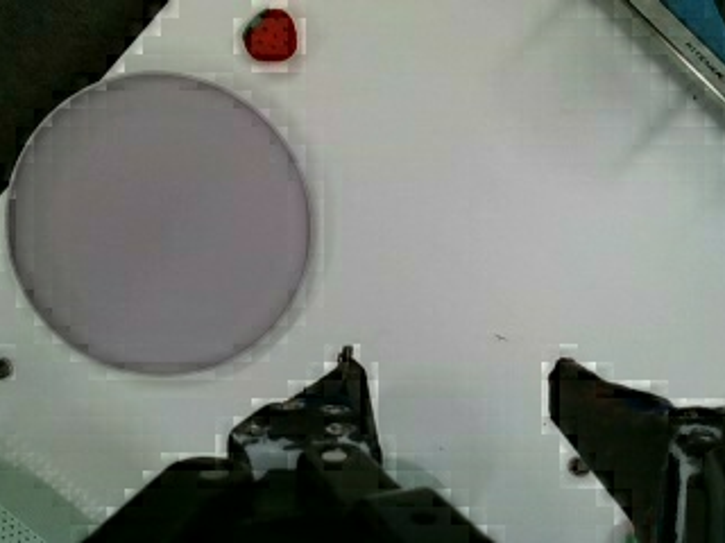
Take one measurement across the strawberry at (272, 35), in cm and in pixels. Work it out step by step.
Actual size ≈ 4.1 cm
Edges: (243, 35), (295, 35)
Size in pixels = 295 - 243 = 52 px
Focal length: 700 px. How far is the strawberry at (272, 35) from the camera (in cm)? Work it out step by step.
Distance = focal length * actual size / size in pixels = 700 * 4.1 / 52 = 55.2 cm
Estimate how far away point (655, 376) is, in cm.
56.8
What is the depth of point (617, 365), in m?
0.566
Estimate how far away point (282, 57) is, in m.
0.548
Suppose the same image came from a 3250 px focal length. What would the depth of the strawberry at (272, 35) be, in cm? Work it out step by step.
Distance = focal length * actual size / size in pixels = 3250 * 4.1 / 52 = 256.2 cm
